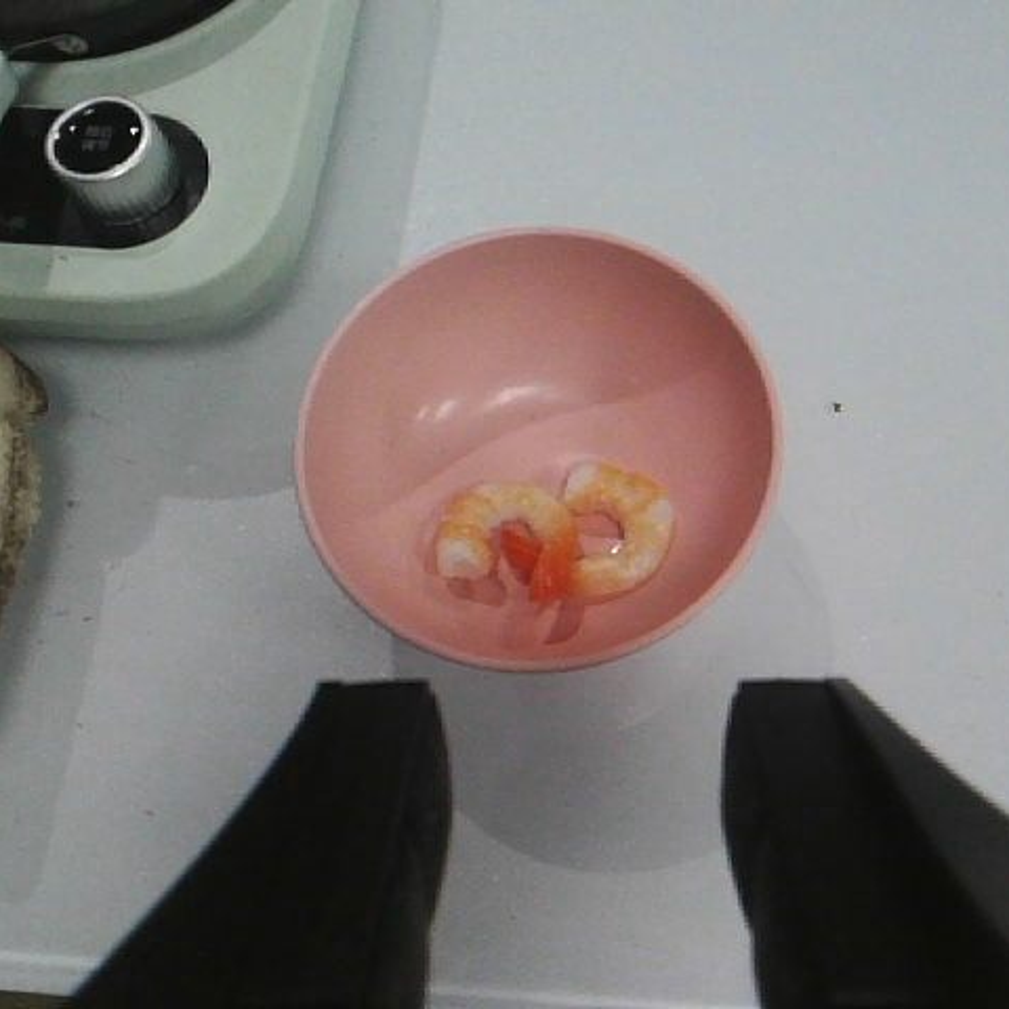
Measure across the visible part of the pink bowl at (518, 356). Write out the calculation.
Physical size: about 13.3 cm
Edges: (297, 449), (780, 449)
Size in the image = 780 - 297 = 483 px
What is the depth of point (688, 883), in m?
0.298
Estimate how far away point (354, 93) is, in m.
0.413
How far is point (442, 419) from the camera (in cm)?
33.5
